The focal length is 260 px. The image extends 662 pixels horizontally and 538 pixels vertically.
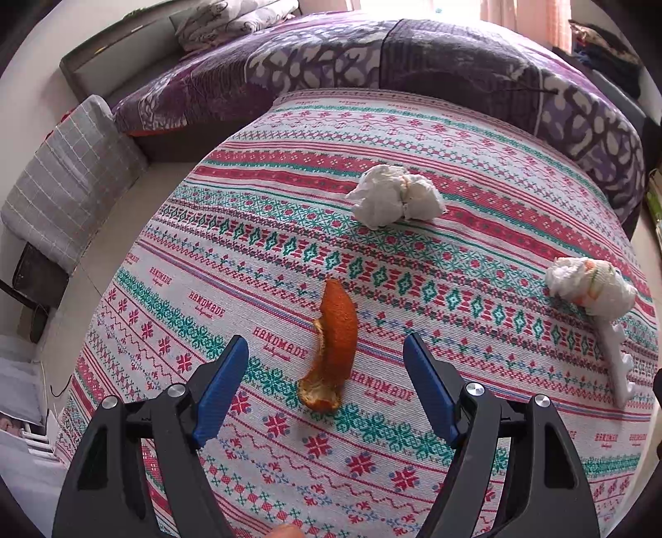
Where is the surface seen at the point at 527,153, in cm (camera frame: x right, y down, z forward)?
(22.9, -13.7, 19.7)

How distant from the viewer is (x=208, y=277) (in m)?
0.193

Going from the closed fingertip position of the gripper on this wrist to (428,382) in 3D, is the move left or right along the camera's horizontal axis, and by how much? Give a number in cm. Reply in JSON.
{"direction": "right", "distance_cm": 3.9}

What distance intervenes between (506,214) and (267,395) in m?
0.225

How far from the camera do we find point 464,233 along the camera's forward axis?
169mm

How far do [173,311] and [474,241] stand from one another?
0.801 ft

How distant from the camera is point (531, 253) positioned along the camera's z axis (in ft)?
0.493

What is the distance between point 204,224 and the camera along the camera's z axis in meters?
0.224

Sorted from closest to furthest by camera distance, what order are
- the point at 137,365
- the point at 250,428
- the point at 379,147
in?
the point at 250,428 → the point at 137,365 → the point at 379,147

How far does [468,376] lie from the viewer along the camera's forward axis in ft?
0.418

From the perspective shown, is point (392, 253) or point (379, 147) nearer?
point (392, 253)

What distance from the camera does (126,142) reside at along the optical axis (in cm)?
75.1

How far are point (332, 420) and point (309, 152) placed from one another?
0.770 feet

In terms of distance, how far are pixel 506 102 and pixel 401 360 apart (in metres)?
0.386

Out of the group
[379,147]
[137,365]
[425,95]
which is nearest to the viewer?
[137,365]

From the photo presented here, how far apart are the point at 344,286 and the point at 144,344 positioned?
17.8cm

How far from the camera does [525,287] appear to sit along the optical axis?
0.141 meters

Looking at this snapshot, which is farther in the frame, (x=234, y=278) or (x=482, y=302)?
(x=234, y=278)

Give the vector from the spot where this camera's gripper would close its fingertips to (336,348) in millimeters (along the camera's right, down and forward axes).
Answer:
(6, 5, 1)

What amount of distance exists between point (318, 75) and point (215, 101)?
288 mm

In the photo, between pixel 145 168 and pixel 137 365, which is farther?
pixel 145 168

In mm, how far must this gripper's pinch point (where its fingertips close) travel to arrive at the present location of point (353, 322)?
21

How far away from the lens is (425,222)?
0.592 ft

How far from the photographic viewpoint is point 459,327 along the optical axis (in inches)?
5.55

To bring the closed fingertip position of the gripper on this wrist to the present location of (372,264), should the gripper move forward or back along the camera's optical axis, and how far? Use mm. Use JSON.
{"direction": "forward", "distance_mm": 43}

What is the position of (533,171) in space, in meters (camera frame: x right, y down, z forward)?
(0.216, -0.107, 0.183)

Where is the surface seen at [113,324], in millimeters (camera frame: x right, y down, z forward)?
(-216, 51, 189)
